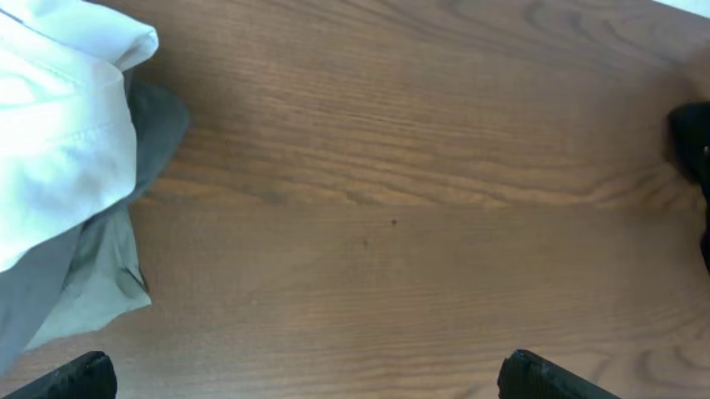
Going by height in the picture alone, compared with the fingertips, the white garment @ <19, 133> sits higher.
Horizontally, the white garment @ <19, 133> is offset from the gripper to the left.
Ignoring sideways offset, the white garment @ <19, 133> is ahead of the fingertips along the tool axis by 4.2 inches.
